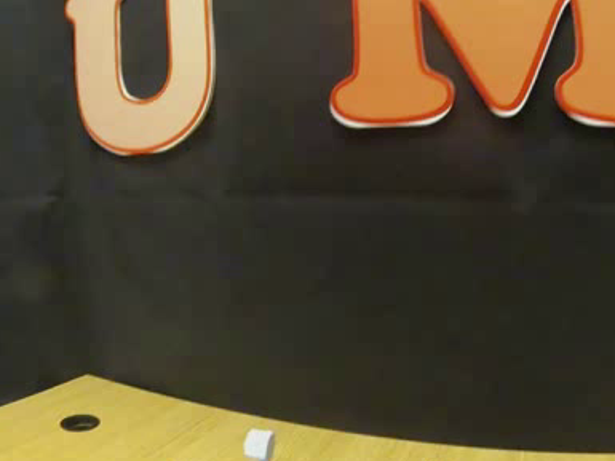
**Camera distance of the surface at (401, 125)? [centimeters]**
The depth is 45.8 centimeters.

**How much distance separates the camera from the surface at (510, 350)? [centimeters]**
The depth is 45.2 centimeters.

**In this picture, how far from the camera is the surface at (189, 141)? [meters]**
About 0.571 meters from the camera.

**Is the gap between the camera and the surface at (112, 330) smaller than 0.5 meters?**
no

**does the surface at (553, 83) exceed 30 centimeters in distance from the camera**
yes

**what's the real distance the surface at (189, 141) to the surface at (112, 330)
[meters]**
I get 0.340 meters.

